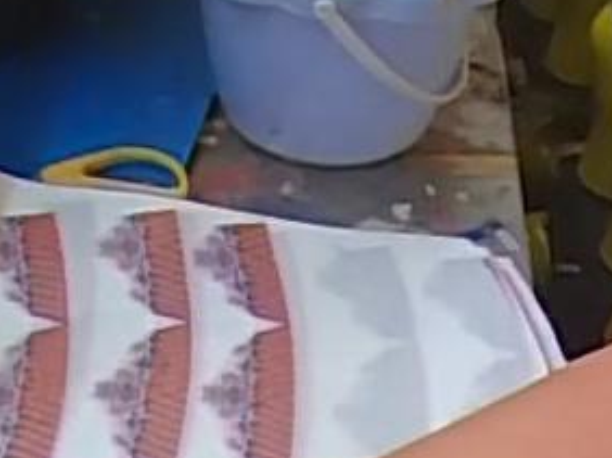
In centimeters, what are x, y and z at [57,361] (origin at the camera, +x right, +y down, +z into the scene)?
(-9.5, 5.1, 52.9)

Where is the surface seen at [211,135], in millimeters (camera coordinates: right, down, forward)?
(-46, -46, 676)

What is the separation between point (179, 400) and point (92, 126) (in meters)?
0.22

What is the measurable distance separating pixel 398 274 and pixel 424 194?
0.06 meters

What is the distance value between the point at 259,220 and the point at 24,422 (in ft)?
0.50

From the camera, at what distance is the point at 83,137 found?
699mm

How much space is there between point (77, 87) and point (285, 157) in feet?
0.37

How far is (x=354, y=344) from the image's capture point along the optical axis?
557mm

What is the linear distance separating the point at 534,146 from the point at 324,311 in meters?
0.85

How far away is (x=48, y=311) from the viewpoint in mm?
552

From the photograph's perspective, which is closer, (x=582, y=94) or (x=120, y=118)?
(x=120, y=118)

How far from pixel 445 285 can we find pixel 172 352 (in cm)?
12.6

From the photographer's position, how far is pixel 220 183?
0.64 metres

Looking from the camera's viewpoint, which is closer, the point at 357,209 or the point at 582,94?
the point at 357,209

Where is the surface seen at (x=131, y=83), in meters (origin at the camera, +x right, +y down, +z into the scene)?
(-0.087, -0.073, 0.685)

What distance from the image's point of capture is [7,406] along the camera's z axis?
1.670ft

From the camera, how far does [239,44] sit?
0.62 meters

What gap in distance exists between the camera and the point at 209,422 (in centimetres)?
51.3

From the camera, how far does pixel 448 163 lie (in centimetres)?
67.0

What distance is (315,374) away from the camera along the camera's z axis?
539mm
